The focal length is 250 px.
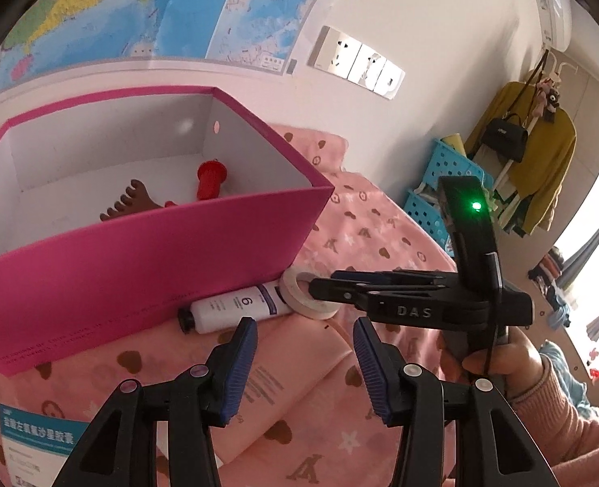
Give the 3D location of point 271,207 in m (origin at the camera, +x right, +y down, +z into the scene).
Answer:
(-0.016, -0.021, 0.146)

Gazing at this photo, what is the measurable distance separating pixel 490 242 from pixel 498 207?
1.086m

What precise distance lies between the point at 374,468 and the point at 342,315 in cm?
14.3

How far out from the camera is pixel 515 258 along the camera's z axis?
3.309 feet

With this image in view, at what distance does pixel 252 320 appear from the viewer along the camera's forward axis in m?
0.112

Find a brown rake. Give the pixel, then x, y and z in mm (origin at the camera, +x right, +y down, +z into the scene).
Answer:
(129, 200), at (-171, -46, 208)

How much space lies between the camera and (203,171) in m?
0.270

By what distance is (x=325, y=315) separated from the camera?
8.04 inches

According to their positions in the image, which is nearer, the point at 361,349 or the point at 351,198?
the point at 361,349

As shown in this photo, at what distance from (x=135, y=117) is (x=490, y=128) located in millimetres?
1221

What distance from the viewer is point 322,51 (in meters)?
0.330

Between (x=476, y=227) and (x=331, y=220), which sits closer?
(x=476, y=227)

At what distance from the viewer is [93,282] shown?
3.65 inches

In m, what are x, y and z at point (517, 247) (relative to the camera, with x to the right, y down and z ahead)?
(1.196, -0.001, 0.985)

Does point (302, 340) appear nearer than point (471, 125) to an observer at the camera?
Yes

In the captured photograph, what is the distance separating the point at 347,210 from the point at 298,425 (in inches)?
11.75

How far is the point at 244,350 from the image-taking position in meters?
0.093

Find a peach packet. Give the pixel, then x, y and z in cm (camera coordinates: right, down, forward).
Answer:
[300,374], at (0.0, 8.8, 15.1)

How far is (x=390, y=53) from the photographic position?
0.389 meters

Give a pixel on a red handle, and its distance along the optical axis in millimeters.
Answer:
(210, 176), 265 millimeters
